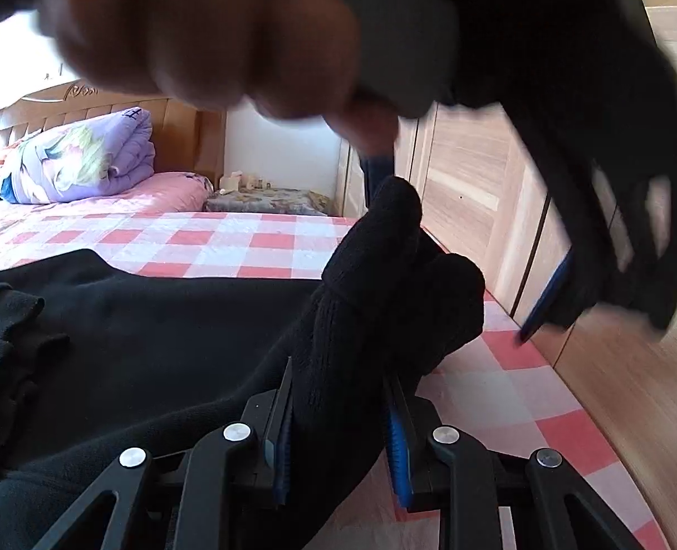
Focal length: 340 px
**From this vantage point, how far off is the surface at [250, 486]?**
61 millimeters.

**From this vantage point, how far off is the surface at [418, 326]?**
120 millimeters.

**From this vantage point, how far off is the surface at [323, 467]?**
99 millimeters.

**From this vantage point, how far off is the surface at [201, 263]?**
373 millimeters.

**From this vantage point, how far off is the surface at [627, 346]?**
175 millimeters.

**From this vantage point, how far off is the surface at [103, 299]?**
248 millimeters.

